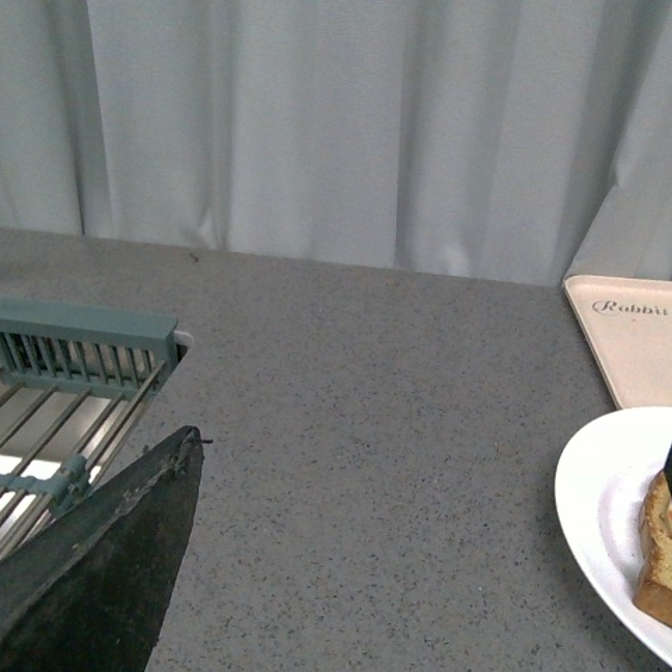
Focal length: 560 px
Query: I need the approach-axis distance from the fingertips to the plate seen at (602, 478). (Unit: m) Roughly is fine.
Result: About 0.21 m
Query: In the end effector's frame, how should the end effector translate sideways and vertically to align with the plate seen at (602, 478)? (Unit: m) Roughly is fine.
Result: Right 0.15 m / down 0.20 m
